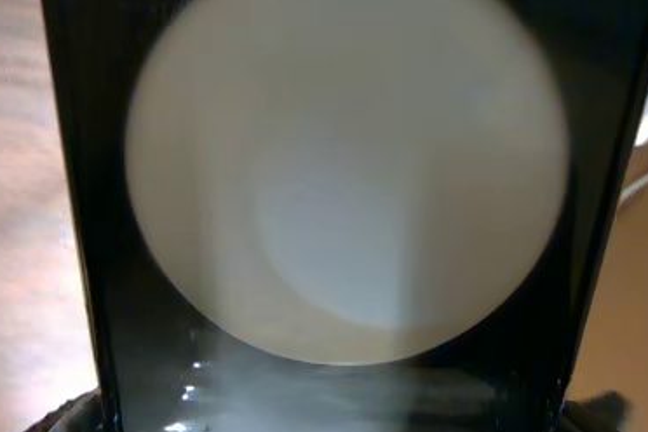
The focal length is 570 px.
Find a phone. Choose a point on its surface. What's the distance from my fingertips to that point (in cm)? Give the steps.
Where the fingertips would meet: at (333, 430), depth ≈ 9.5 cm
Phone: at (321, 68), depth ≈ 6.5 cm
Ahead = object depth - fingertip depth = 6.5 - 9.5 = -3.0 cm
Right of the fingertips ≈ -0.1 cm
Down from the fingertips ≈ -5.2 cm
Total distance = √(ahead² + right² + down²) = √((-3.0)² + (-0.1)² + (-5.2)²) = 6.0 cm
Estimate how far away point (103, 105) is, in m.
0.068
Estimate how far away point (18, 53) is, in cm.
14.4
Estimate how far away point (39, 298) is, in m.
0.215
